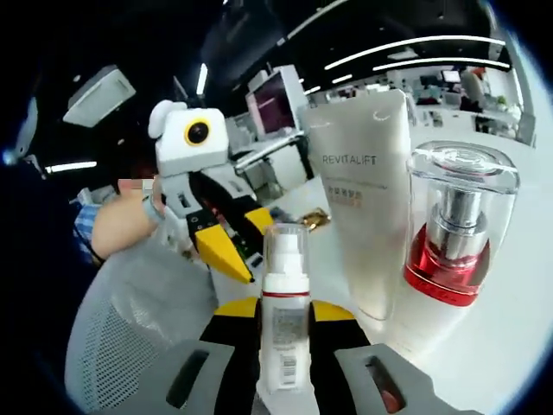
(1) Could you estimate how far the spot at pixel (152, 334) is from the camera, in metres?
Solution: 0.133 metres.
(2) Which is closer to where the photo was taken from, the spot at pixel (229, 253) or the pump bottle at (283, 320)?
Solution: The pump bottle at (283, 320).
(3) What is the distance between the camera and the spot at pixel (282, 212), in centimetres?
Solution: 42.2 centimetres.
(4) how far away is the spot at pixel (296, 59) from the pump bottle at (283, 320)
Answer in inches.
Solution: 206.6 inches.
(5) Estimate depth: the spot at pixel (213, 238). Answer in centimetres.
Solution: 12.1 centimetres.
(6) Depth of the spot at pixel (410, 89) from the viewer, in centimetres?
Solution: 338.0 centimetres.
